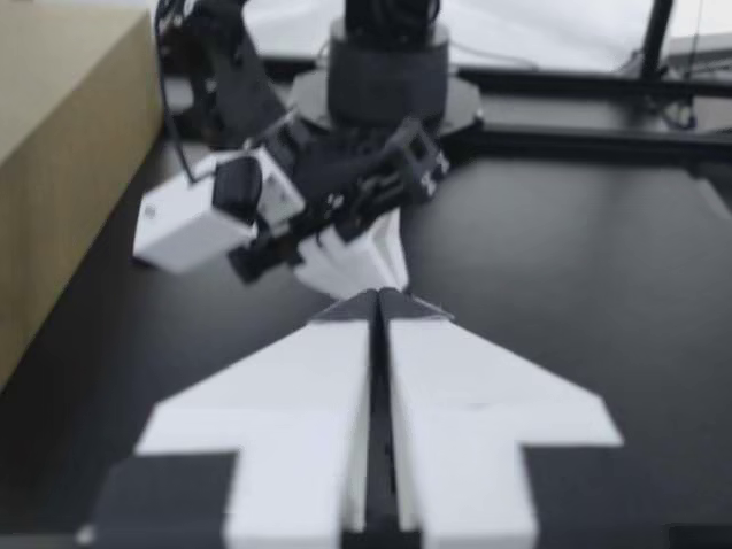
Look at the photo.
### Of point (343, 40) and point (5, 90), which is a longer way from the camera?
I'd go with point (343, 40).

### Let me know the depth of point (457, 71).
86.4 centimetres, roughly.

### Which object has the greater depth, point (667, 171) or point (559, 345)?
Point (667, 171) is the more distant one.

